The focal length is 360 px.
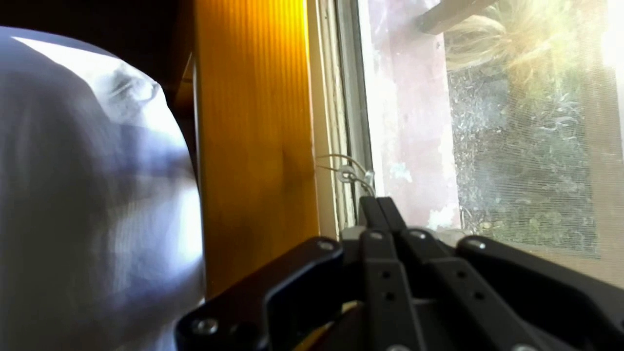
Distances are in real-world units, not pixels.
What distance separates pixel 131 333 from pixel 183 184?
0.116 m

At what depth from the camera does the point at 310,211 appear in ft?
0.660

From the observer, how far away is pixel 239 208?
0.604ft

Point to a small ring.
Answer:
(347, 174)

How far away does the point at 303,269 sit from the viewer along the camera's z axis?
108mm

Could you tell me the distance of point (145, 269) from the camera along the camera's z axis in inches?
10.51

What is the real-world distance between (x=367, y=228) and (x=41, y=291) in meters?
0.223

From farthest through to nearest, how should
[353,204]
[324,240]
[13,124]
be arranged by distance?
[353,204]
[13,124]
[324,240]

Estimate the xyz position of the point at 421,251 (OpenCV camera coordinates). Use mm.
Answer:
(35, 24, 118)

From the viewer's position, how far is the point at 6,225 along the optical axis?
8.87 inches

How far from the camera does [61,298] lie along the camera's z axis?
235 mm

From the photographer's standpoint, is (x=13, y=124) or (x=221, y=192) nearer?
(x=221, y=192)

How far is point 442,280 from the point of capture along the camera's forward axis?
3.78 inches

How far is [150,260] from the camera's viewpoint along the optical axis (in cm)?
27.0

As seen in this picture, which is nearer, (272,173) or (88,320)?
(272,173)

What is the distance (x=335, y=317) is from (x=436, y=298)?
37 mm

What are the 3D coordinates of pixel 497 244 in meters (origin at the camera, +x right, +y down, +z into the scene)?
(0.062, 0.023, 0.121)

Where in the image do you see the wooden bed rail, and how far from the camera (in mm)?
(258, 146), 190 mm
